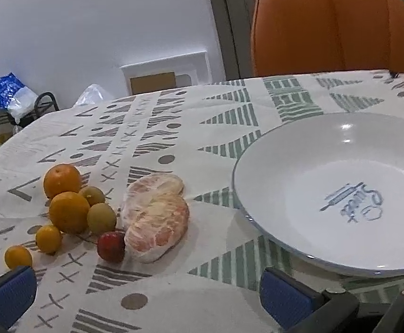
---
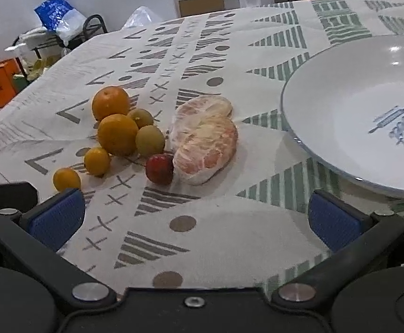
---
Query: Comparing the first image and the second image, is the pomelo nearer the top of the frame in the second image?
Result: yes
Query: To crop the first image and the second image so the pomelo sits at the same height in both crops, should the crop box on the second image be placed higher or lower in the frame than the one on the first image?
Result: higher
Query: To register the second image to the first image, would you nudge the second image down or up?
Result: down
